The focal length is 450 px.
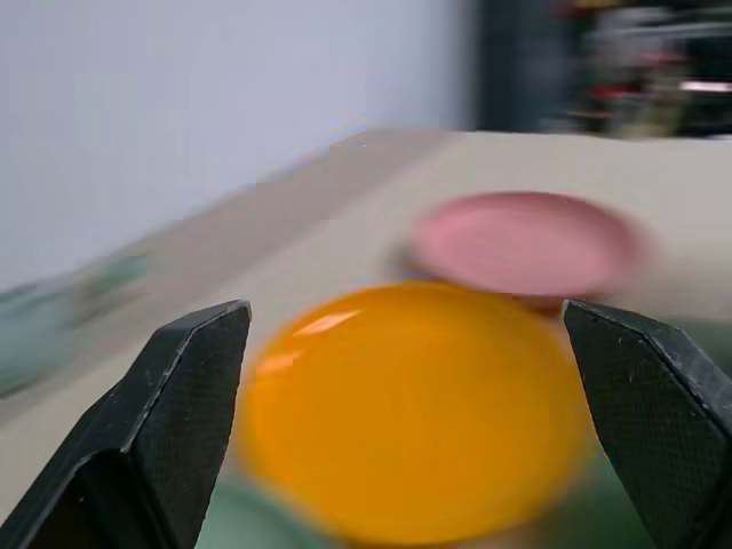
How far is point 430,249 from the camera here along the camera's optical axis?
15.99 inches

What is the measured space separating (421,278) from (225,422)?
309mm

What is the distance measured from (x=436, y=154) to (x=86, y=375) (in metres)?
0.577

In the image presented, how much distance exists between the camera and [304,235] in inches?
19.64

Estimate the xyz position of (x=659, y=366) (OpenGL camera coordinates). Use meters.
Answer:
(0.044, -0.014, -0.067)

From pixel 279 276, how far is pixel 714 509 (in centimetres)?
38.7

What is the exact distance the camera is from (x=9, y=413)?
30.5 cm

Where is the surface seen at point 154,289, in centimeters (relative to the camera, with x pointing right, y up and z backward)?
(-20.2, -1.3, -42.9)

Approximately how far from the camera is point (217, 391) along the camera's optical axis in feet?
0.268

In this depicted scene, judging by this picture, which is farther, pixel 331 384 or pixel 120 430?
pixel 331 384

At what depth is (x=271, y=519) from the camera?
0.198 meters

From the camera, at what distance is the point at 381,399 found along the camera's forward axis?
27.0 cm

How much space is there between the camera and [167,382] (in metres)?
0.064

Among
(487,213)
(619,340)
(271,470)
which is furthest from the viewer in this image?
(487,213)

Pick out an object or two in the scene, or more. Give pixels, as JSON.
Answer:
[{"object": "pink plate", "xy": [520, 241]}]

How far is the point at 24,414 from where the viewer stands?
0.302 meters

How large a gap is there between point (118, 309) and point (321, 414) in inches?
9.91

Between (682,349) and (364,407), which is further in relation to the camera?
(364,407)
